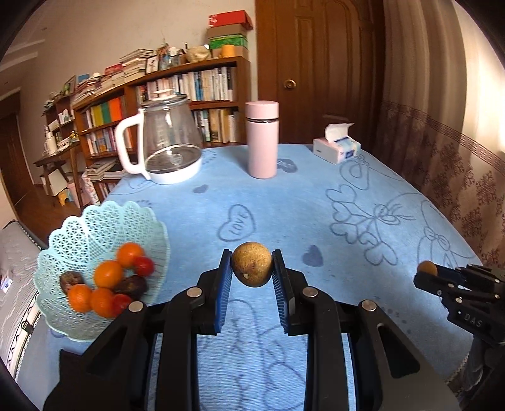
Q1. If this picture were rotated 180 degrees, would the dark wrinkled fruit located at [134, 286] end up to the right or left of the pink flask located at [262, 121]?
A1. Right.

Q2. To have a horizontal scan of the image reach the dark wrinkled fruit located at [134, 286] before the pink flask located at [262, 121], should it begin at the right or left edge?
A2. Left.

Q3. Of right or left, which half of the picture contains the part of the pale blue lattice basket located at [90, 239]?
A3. Left.

